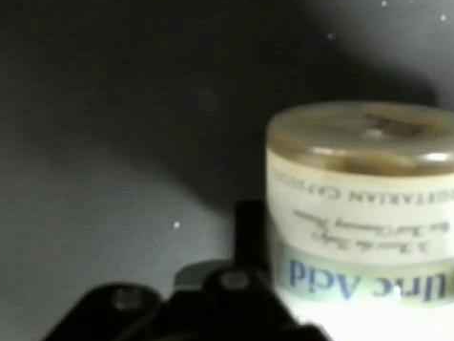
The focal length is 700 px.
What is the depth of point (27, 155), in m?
0.184
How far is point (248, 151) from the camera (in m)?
0.187
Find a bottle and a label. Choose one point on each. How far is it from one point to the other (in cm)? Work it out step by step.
Bottle: pixel (378, 166), depth: about 13.8 cm
Label: pixel (385, 222), depth: about 14.0 cm
Offset across the image: about 1.1 cm
Depth offset = 14.0 - 13.8 = 0.2 cm
Distance = sqrt(offset across the image^2 + depth offset^2) = sqrt(1.1^2 + 0.2^2) = 1.1 cm
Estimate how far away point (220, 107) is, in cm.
18.3
